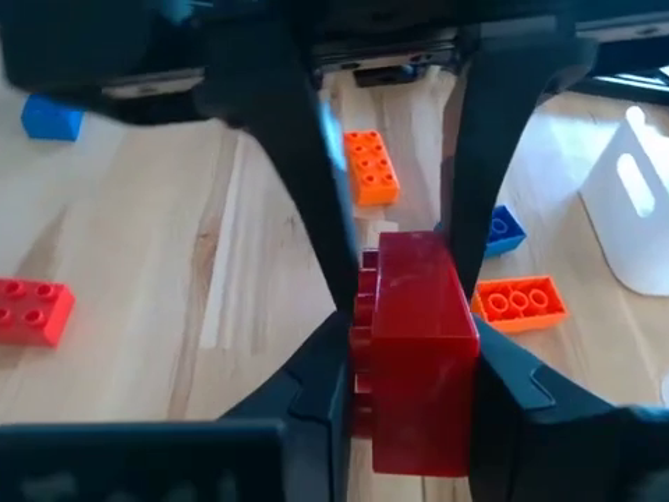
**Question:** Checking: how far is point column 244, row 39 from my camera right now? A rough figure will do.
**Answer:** roughly 4 in

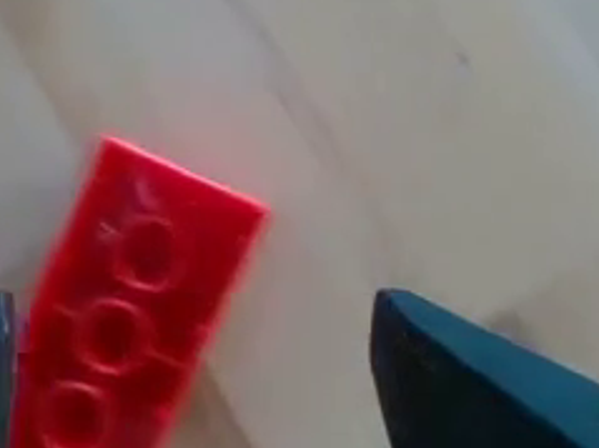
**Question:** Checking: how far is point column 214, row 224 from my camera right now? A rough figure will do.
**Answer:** roughly 5 in

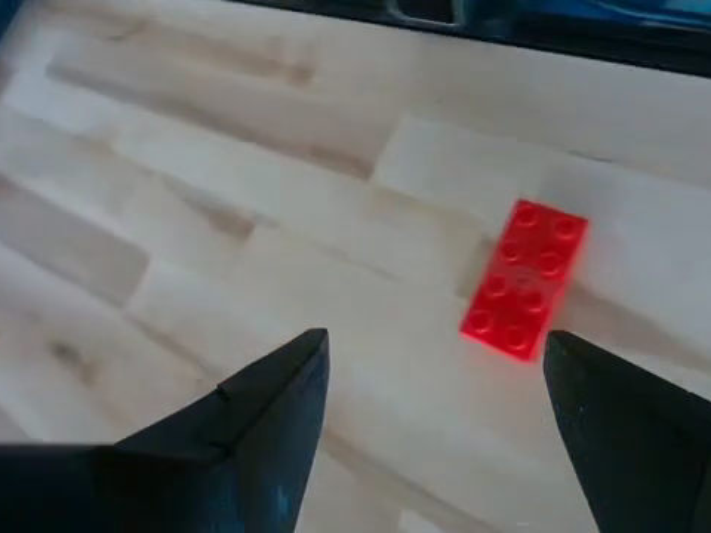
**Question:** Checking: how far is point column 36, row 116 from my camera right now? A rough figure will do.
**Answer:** roughly 17 in

